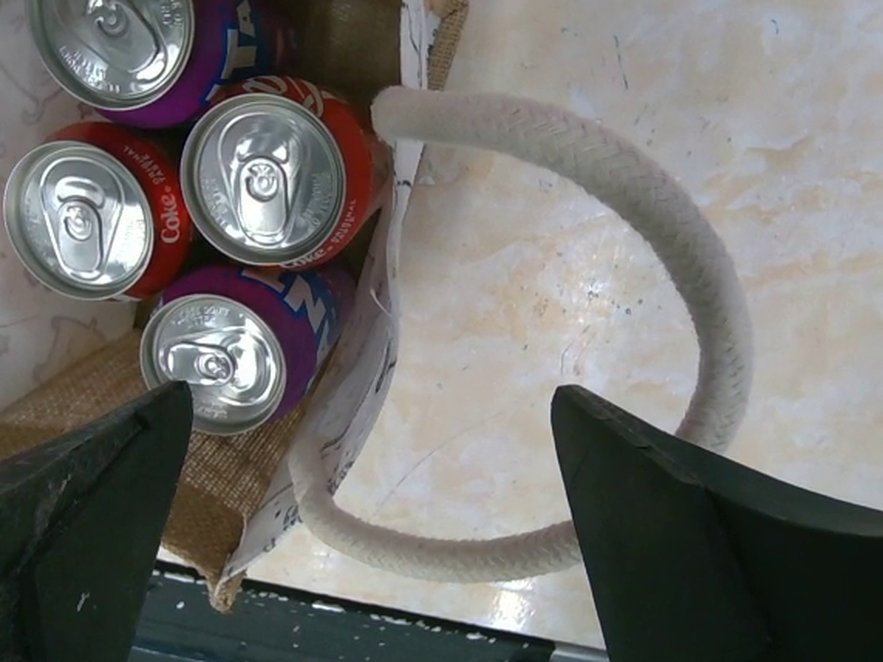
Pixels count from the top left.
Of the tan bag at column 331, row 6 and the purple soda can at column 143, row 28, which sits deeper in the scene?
The tan bag
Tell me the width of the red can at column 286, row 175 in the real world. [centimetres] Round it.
6 cm
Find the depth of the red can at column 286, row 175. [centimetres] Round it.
19 cm
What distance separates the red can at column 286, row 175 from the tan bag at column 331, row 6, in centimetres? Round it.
13 cm
